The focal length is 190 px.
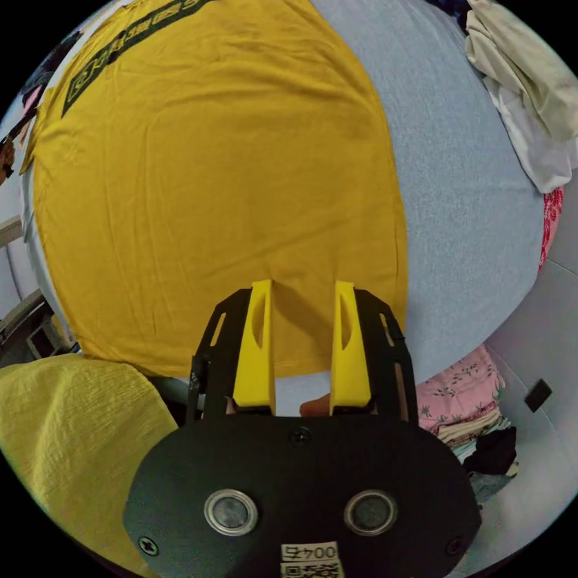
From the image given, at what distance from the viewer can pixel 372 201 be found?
149 mm

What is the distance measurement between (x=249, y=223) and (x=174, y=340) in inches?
7.33

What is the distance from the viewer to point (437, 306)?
19.7cm

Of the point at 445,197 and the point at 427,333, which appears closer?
the point at 445,197

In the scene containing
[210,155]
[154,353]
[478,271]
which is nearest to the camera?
[210,155]

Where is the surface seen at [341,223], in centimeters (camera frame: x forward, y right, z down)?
(16.1, 4.6, -5.8)

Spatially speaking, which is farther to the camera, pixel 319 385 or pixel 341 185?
pixel 319 385

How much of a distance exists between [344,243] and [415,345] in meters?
0.180

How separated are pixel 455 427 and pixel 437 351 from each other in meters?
0.647

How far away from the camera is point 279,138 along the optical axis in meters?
0.133

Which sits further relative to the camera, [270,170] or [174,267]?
[174,267]

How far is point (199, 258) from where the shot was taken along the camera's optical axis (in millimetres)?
183

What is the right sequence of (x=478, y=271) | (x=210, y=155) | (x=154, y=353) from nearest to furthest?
(x=210, y=155) → (x=478, y=271) → (x=154, y=353)

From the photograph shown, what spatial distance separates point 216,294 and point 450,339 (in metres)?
0.328

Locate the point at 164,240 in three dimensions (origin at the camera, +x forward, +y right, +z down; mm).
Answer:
(175, -130, -50)

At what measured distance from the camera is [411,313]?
20.1 cm

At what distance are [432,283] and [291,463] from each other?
0.747ft

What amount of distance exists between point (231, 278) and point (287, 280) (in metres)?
0.057

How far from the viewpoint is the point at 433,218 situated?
0.505 ft

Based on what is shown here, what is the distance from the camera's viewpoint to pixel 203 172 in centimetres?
14.7

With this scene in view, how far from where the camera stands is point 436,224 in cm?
15.6

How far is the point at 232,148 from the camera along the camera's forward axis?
0.138 metres

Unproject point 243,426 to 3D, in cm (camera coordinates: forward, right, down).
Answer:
(4.7, -1.4, 4.0)
